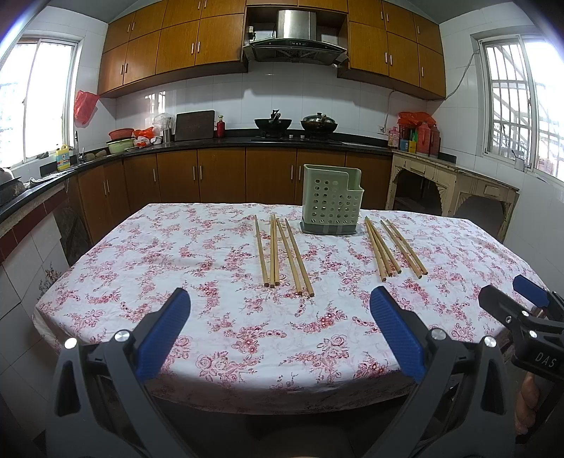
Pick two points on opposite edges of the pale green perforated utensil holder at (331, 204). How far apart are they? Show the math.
True span ~ 13.1 cm
Opposite edges: (302, 198), (361, 202)
Apparent span = sqrt((361 - 302)**2 + (202 - 198)**2) = 59 px
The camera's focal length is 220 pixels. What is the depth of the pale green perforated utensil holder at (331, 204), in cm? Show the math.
Depth = focal length * true span / apparent span = 220 * 13.1 / 59 = 48.8 cm
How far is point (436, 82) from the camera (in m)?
1.358
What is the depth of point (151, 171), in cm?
153.3
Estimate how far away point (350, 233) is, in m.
0.486
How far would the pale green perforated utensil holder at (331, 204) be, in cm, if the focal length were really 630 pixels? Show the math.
Depth = focal length * true span / apparent span = 630 * 13.1 / 59 = 139.9 cm
